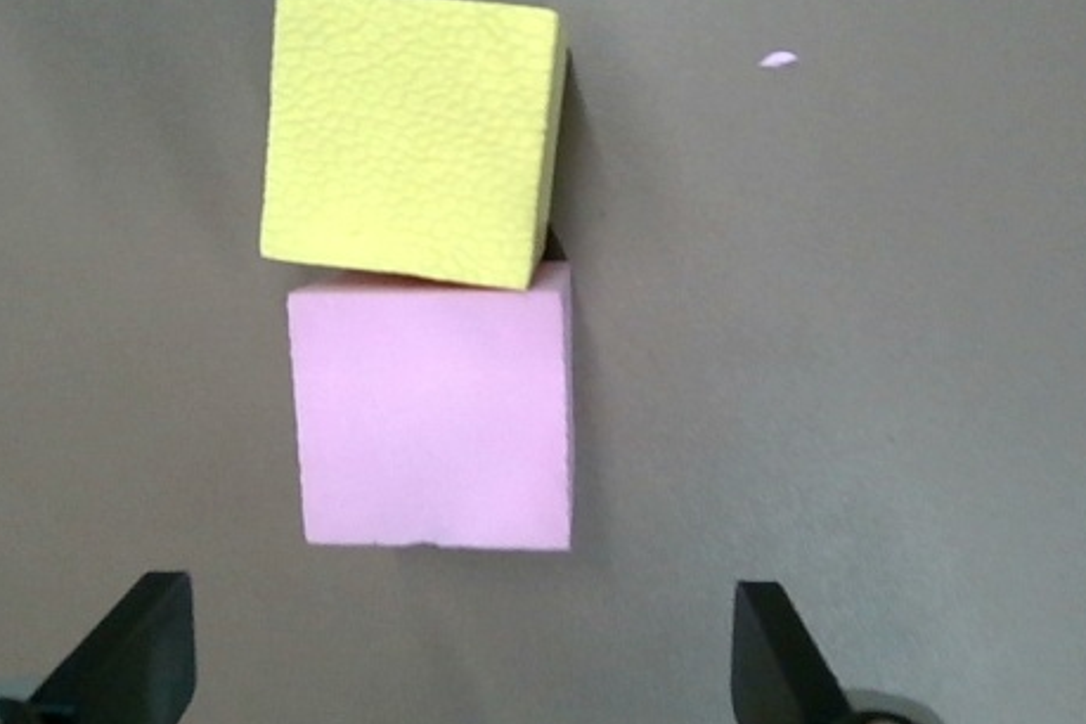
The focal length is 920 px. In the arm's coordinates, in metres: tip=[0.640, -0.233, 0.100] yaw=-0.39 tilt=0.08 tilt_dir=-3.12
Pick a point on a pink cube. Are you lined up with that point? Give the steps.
Pink cube: pixel (436, 412)
Where the gripper would land: (492, 526)
Gap right in the picture ≈ -0.012 m
Gap up in the picture ≈ 0.026 m
Picture right, in the arm's axes = (cos(yaw), sin(yaw)) = (cos(-0.39), sin(-0.39)) = (0.925, -0.380)
Picture up, in the arm's axes = (-sin(yaw), cos(yaw)) = (0.380, 0.925)
Move = gap right × picture right + gap up × picture up = -0.012 × (0.925, -0.380) + 0.026 × (0.380, 0.925) = (-0.001, 0.029) m
Goal = tip + move = (0.640, -0.233) + (-0.001, 0.029) = (0.639, -0.204) m
Distance to move = √((-0.001)² + 0.029²) = 0.029 m
Lined up (within 0.02 m)? 0.029 ≥ 0.02, so no
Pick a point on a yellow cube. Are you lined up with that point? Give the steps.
Yellow cube: pixel (410, 136)
Where the gripper would land: (492, 526)
Gap right in the picture ≈ -0.015 m
Gap up in the picture ≈ 0.089 m
Picture right, in the arm's axes = (cos(yaw), sin(yaw)) = (cos(-0.39), sin(-0.39)) = (0.925, -0.380)
Picture up, in the arm's axes = (-sin(yaw), cos(yaw)) = (0.380, 0.925)
Move = gap right × picture right + gap up × picture up = -0.015 × (0.925, -0.380) + 0.089 × (0.380, 0.925) = (0.020, 0.088) m
Goal = tip + move = (0.640, -0.233) + (0.020, 0.088) = (0.660, -0.145) m
Distance to move = √(0.020² + 0.088²) = 0.090 m
Lined up (within 0.02 m)? 0.090 ≥ 0.02, so no
